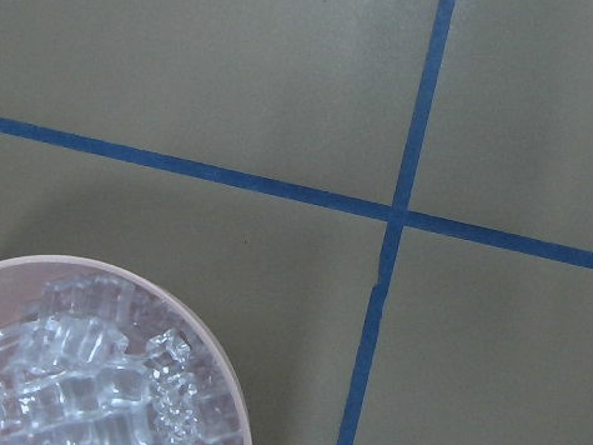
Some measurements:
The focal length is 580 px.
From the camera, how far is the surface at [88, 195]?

around 14.9in

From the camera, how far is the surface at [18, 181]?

around 15.1in

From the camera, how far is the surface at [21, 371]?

around 12.5in

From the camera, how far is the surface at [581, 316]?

around 13.8in

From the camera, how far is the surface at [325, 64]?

around 14.5in

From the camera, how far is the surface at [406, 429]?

around 14.1in

